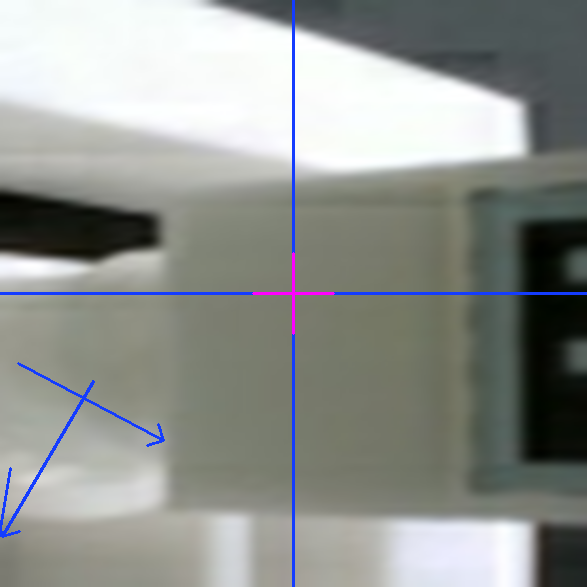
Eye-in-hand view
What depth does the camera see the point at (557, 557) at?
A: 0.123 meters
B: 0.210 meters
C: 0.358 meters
B
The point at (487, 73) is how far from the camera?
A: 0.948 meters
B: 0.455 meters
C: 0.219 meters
C
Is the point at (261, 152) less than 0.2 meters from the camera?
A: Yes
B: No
A
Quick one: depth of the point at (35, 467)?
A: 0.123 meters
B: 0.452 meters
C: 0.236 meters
A
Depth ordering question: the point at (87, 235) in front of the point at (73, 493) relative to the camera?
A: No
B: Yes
A
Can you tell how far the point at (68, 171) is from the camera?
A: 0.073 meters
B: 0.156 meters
B
